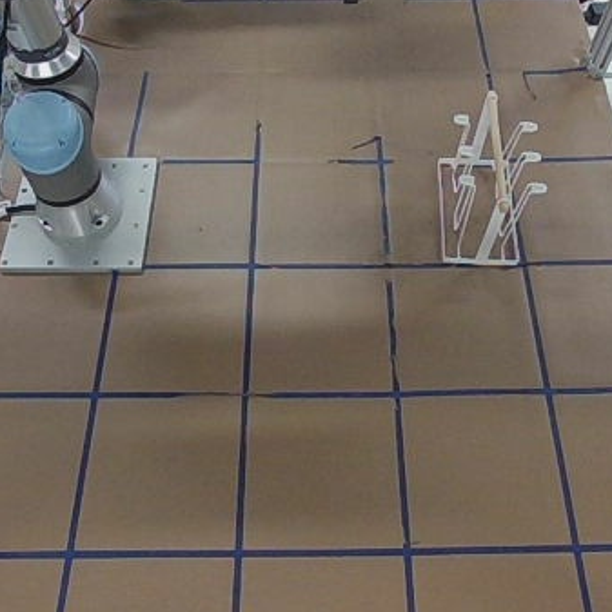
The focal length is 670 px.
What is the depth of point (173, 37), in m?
1.48
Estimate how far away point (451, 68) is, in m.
1.42
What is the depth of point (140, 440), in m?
1.03
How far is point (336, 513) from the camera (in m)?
0.97
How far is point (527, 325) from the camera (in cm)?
111.8
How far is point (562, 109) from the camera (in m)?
1.36
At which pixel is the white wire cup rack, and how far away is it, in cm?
(480, 206), 123.4 cm
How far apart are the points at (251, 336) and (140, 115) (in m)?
0.56
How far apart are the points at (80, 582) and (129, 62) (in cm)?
103.8
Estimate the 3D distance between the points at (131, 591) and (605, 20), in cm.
131.6
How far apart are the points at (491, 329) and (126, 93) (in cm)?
87.9
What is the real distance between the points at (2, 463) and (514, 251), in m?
0.91
